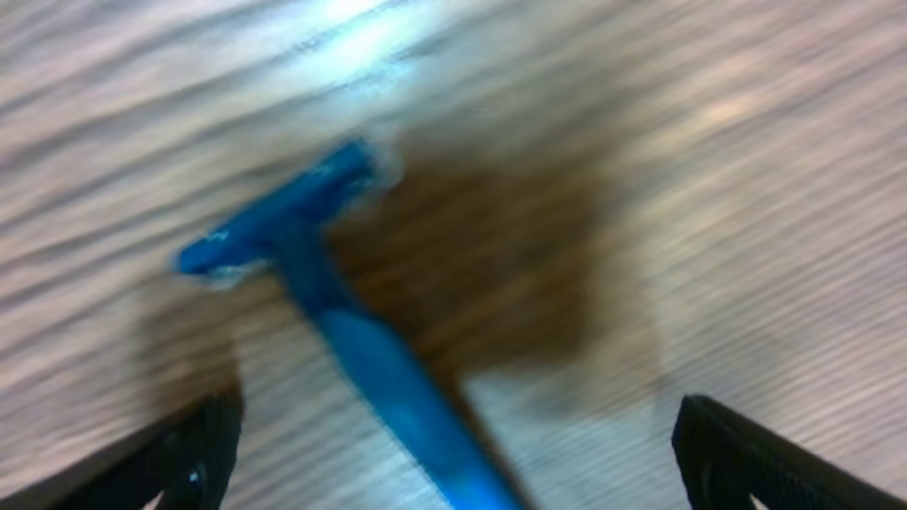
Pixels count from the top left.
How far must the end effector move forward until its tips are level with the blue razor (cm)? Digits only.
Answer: 0.7
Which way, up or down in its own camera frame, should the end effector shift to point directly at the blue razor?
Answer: up
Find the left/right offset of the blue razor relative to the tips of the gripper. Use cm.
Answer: left by 3.3
